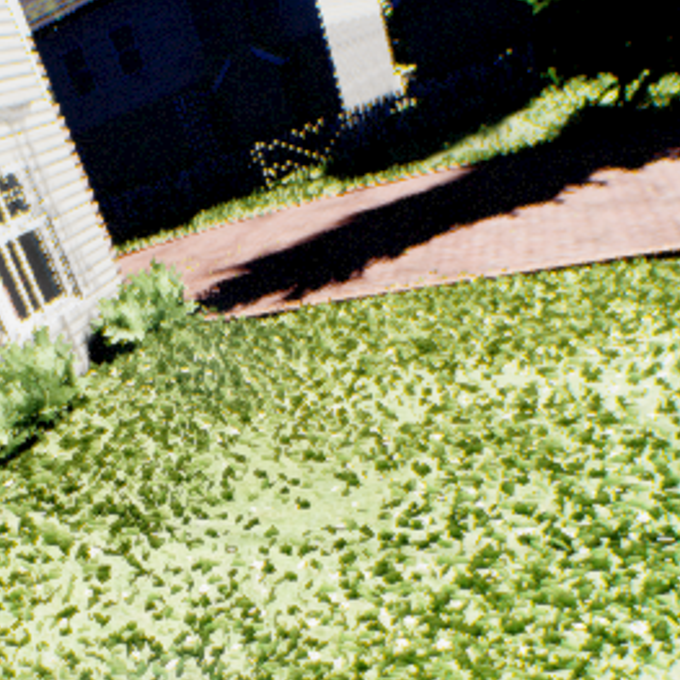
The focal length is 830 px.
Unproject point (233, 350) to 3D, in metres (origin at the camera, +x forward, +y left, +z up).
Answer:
(10.71, 1.39, -0.18)

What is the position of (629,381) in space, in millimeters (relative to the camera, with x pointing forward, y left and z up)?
(8412, -2621, -486)

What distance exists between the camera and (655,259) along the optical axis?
486 inches

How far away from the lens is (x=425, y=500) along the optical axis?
6.82 meters

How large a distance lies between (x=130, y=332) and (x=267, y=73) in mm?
18858

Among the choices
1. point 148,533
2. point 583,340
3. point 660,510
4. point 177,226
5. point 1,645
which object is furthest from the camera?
point 177,226

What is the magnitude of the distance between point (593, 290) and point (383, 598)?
250 inches

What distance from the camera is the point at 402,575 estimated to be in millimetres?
5918

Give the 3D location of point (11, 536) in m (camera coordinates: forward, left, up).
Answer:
(6.64, 2.84, -1.68)

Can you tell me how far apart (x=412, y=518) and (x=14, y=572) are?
10.5 ft

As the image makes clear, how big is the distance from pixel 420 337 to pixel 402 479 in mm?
3698

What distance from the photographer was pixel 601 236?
45.1 ft

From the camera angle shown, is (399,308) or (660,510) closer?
(660,510)

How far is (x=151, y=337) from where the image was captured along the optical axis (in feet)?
38.7

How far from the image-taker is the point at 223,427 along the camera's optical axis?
858cm

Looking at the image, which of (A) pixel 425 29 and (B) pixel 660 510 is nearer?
(B) pixel 660 510

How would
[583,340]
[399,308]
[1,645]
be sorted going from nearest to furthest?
1. [1,645]
2. [583,340]
3. [399,308]

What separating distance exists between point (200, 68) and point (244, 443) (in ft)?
79.1

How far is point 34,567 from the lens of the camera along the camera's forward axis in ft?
20.6

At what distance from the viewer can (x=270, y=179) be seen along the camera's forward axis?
2750 centimetres

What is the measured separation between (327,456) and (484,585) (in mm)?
2489

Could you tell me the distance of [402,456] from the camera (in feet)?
25.2
